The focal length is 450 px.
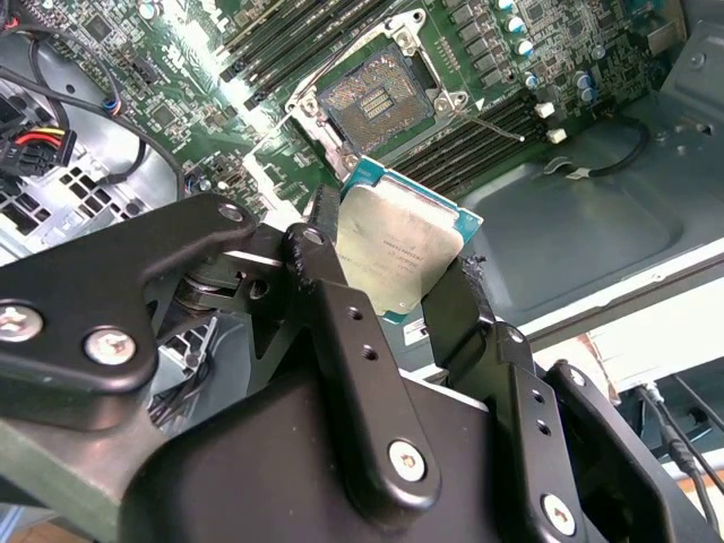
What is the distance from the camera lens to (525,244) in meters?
0.256

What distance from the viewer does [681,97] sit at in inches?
8.84

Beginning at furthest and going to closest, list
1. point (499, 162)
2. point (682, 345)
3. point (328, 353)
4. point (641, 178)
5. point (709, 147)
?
point (682, 345), point (499, 162), point (641, 178), point (709, 147), point (328, 353)

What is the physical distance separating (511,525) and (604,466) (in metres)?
0.038

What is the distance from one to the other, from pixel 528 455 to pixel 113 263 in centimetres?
7.8

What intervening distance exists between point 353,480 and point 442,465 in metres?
0.018

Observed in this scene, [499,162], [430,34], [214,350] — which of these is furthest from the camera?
[214,350]

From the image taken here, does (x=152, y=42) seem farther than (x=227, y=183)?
No

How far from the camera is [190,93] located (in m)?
0.289

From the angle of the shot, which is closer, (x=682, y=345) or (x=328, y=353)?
(x=328, y=353)

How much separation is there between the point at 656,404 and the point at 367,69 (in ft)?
1.453

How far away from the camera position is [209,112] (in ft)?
0.970

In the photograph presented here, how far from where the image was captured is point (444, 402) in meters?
0.087

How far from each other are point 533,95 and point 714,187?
117mm

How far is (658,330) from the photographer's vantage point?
0.439 meters

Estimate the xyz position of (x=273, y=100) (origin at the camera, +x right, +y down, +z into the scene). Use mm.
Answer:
(-56, -110, 289)

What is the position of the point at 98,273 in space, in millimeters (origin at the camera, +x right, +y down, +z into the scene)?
(-42, 1, 72)

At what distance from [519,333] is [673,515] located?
0.049m

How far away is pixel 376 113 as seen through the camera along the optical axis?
11.48 inches

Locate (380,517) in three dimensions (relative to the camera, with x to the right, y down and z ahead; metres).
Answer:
(0.003, 0.033, 0.059)

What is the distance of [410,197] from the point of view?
138 mm

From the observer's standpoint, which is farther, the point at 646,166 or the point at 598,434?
the point at 646,166

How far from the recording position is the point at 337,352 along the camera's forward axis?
77 mm
